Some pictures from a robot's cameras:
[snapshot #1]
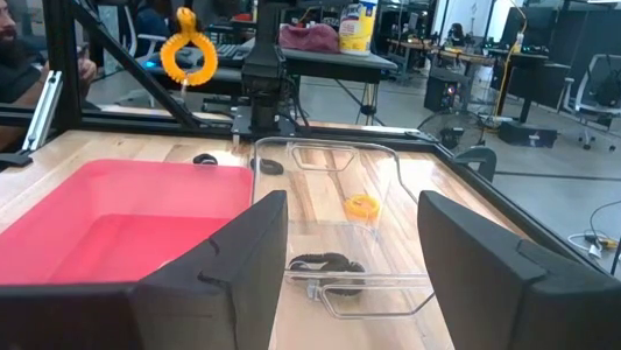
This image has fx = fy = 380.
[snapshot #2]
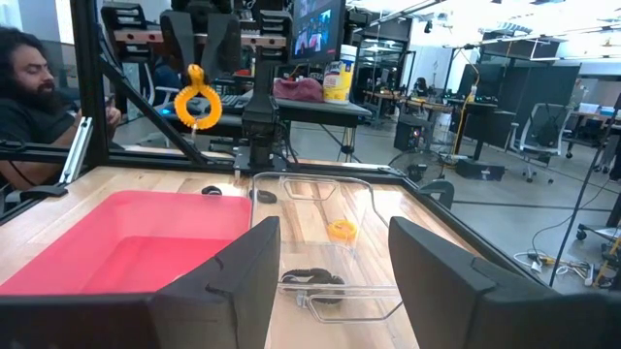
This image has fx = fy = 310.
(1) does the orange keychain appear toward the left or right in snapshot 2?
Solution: left
